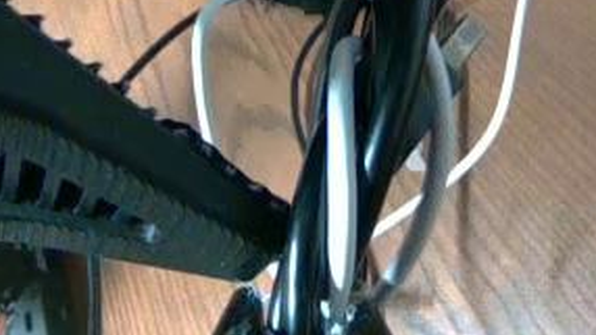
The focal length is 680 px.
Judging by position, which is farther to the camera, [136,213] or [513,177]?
[513,177]

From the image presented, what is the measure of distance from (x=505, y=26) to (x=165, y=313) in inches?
9.56

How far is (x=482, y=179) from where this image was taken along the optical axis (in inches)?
11.90

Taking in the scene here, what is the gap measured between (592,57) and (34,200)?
0.263 m

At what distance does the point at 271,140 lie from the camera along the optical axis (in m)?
0.392

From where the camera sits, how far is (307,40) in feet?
1.325

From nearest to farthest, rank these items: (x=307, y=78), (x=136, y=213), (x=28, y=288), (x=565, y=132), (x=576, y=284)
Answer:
(x=136, y=213) < (x=576, y=284) < (x=565, y=132) < (x=307, y=78) < (x=28, y=288)

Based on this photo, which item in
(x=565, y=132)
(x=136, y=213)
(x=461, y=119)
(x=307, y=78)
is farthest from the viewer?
(x=307, y=78)

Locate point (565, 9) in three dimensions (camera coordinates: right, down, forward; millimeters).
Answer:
(122, -73, 306)

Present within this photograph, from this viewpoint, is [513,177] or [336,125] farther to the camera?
[513,177]

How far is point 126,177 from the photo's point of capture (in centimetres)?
7.3

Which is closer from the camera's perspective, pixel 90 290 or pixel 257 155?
pixel 257 155

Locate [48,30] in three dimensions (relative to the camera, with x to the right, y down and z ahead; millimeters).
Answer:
(-238, -132, 630)

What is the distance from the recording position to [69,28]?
60.4 centimetres

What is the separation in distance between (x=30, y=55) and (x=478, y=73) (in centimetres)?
28.3

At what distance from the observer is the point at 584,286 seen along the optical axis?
0.262 meters

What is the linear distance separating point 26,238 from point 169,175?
0.094ft

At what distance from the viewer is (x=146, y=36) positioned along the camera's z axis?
20.38 inches

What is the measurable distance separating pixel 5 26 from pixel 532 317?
9.79 inches

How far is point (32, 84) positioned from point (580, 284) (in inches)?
9.62

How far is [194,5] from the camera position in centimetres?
49.2

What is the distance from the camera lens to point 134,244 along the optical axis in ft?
0.287

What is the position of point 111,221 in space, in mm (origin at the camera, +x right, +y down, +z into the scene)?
(-24, 7, 88)
